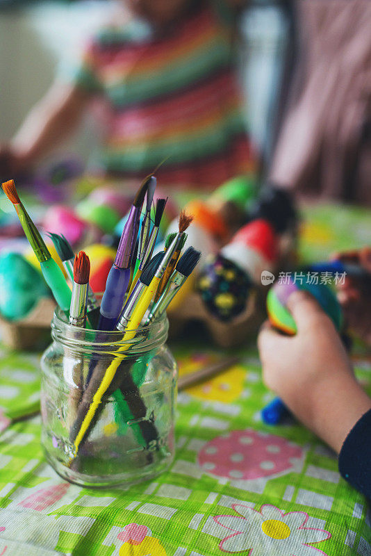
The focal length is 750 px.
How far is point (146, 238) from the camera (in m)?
0.452
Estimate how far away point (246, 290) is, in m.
0.656
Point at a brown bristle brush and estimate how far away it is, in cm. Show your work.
Location: (176, 251)
Edges: (155, 302), (188, 214)
Span in pixels = √((188 - 155)² + (302 - 214)²) = 94 px
Actual span ≈ 5.6 cm
Distance from the camera = focal length · actual span / span in pixels = 750 · 5.6 / 94 = 44.7 cm
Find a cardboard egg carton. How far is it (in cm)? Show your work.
Location: (216, 325)
Edges: (169, 320), (264, 319)
Span in pixels = √((264 - 169)² + (320 - 319)²) = 95 px
Actual span ≈ 8.4 cm
Distance from the camera = focal length · actual span / span in pixels = 750 · 8.4 / 95 = 66.3 cm
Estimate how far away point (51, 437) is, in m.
0.486
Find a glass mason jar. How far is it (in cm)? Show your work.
Location: (108, 404)
Edges: (105, 331), (110, 484)
Span in pixels = √((110 - 105)² + (484 - 331)²) = 153 px
Actual span ≈ 9.6 cm
Distance from the camera = focal length · actual span / span in pixels = 750 · 9.6 / 153 = 47.1 cm
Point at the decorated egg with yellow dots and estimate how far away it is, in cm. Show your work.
Location: (224, 287)
Edges: (215, 255), (232, 317)
Span in pixels = √((232 - 215)² + (317 - 255)²) = 64 px
Actual span ≈ 5.6 cm
Distance from the camera = focal length · actual span / span in pixels = 750 · 5.6 / 64 = 65.6 cm
